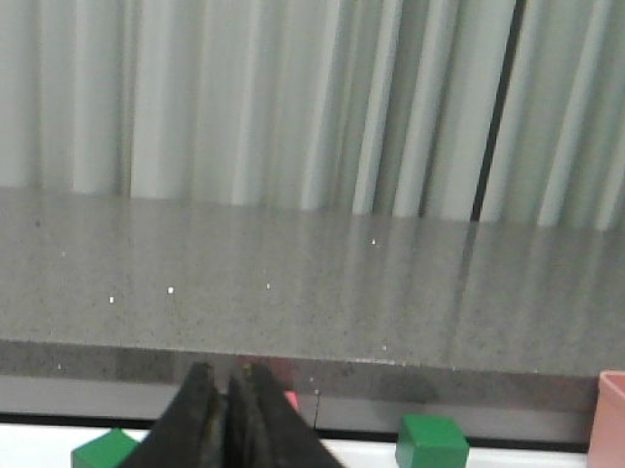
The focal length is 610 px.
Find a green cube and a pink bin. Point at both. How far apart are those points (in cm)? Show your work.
Green cube: pixel (431, 452), depth ≈ 54.4 cm
Pink bin: pixel (610, 440), depth ≈ 56.3 cm
Gap across the image ≈ 17.1 cm
Depth gap = 56.3 - 54.4 = 1.9 cm
Distance = √(gap across the image² + depth gap²) = √(17.1² + 1.9²) = 17.2 cm
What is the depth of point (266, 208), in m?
1.163
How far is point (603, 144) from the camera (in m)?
1.168
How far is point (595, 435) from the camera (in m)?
0.584
